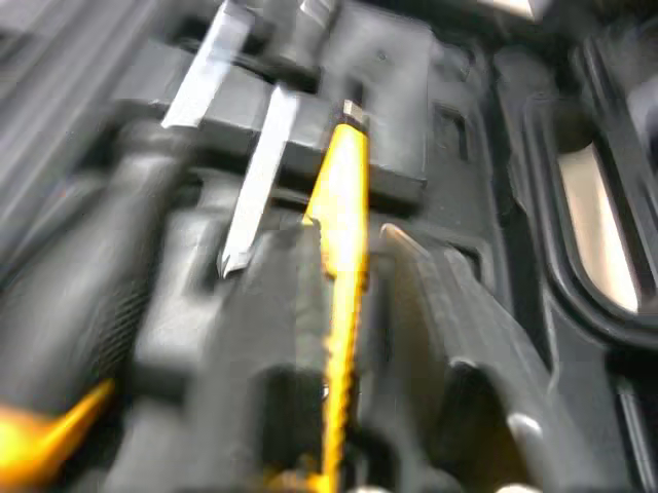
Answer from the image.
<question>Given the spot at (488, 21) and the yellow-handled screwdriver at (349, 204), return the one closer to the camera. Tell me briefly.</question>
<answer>Looks like the yellow-handled screwdriver at (349, 204).</answer>
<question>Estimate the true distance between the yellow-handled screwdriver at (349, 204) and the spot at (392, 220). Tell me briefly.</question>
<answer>Roughly 1.0 in.</answer>
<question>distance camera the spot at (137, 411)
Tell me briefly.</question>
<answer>Somewhere near 3.0 in.</answer>
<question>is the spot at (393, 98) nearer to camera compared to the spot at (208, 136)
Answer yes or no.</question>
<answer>no</answer>
